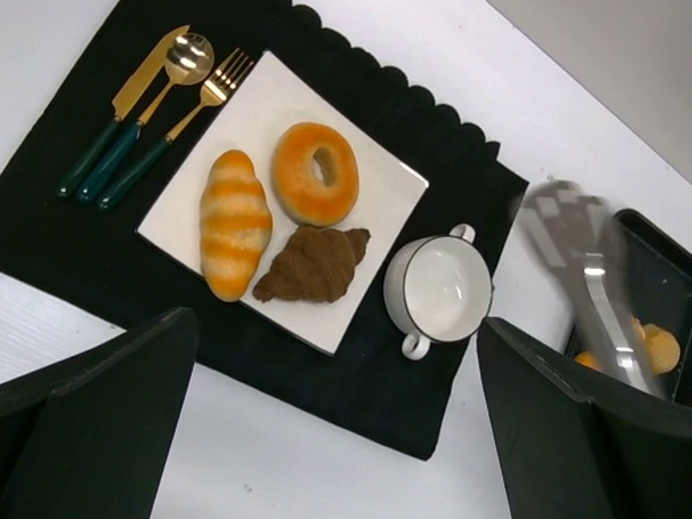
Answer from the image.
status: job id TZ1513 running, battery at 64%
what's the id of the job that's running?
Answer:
the running job's id is TZ1513.
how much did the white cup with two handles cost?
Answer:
i can't tell what the cup cost from a photo.
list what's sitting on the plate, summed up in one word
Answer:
bread
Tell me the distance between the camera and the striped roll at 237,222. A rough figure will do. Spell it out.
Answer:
forty-five centimetres
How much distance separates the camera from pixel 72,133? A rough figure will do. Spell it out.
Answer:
forty-four centimetres
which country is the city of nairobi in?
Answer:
nairobi is in kenya.
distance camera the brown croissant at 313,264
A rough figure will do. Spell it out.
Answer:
forty-seven centimetres
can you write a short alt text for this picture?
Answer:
a top-down view of three baked goods on a square plate, with gold cutlery and a two-handled cup on a dark cloth.
